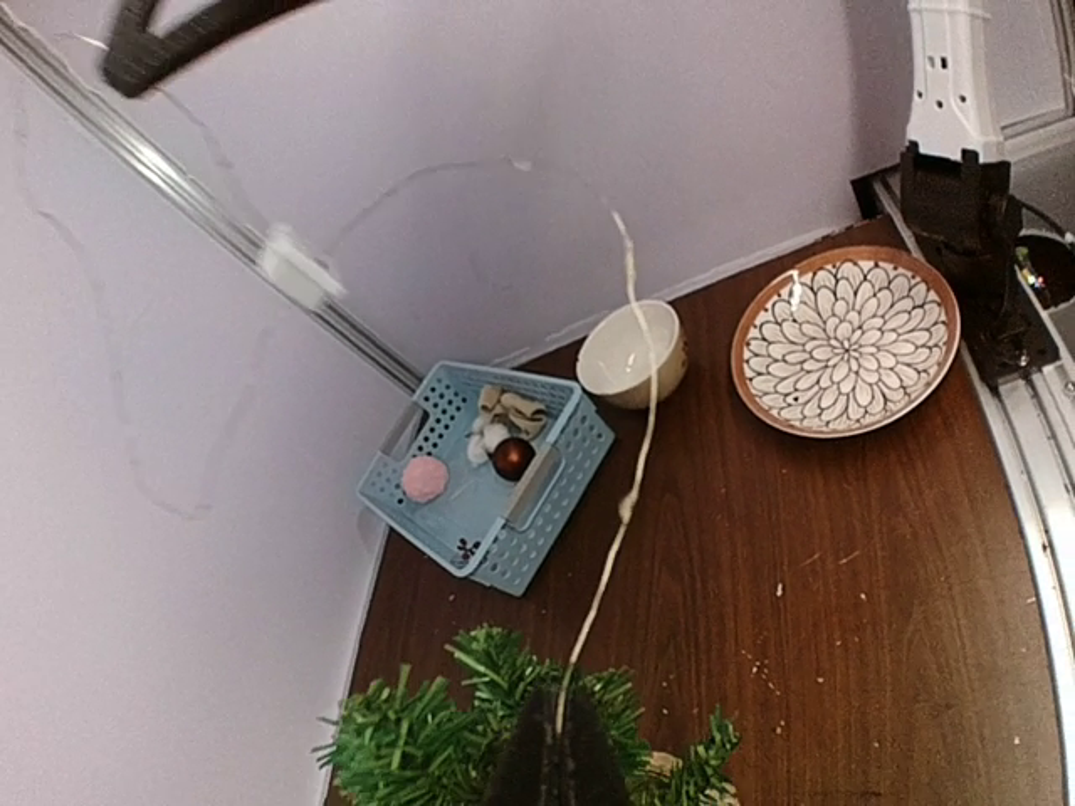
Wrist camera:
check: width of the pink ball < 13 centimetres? Yes.
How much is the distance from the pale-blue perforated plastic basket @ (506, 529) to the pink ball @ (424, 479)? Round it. 23 centimetres.
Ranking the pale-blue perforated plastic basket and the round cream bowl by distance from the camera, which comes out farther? The round cream bowl.
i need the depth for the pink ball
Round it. 70 centimetres.
